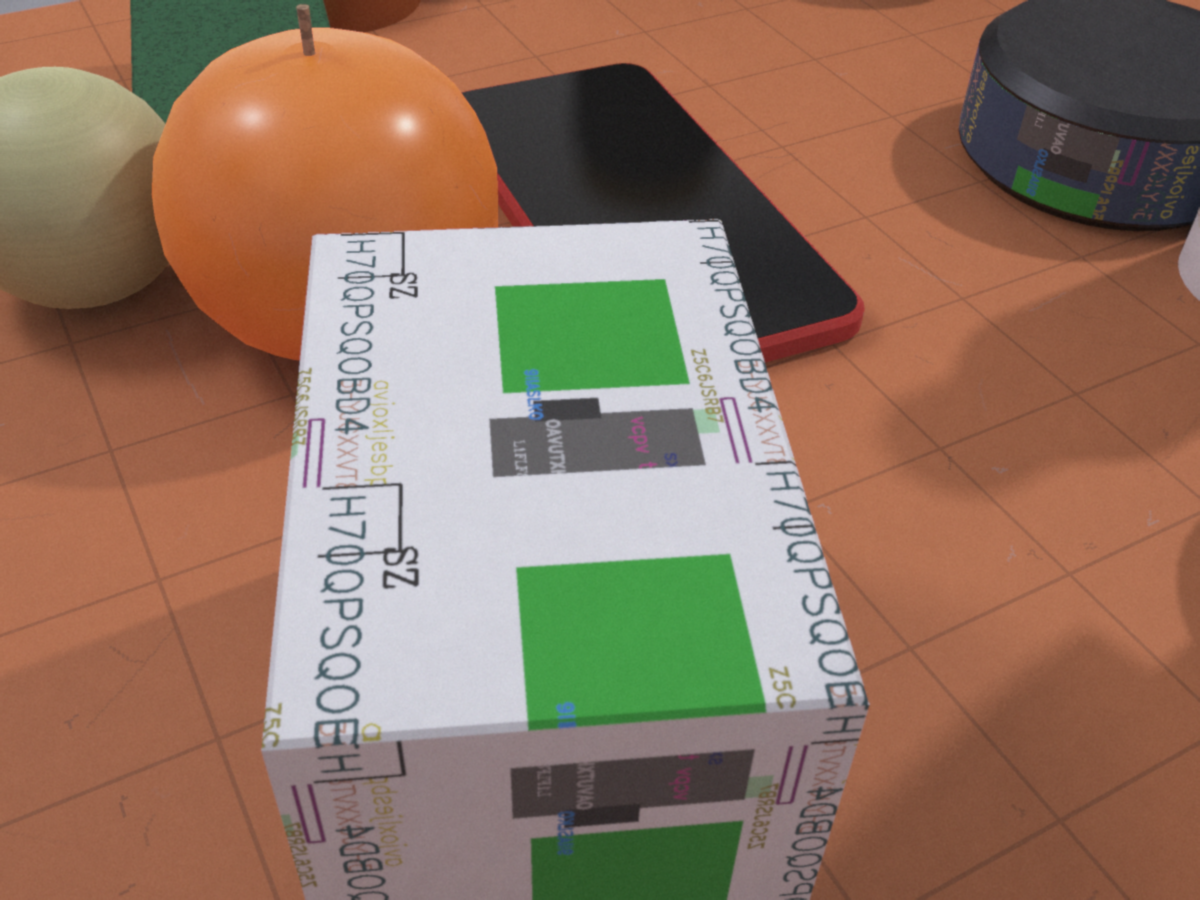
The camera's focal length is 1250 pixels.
how far away is point [668, 243] from the camera in this shot
In inches, please. About 8.2 inches
Depth check: is point [309, 524] in front of point [965, 46] from the camera's point of view? Yes
the box near [549, 580] vs the ball near [76, 189], which is further away The ball
What distance is there between the box near [549, 580] and the ball near [76, 189] (inches)? About 7.0 inches
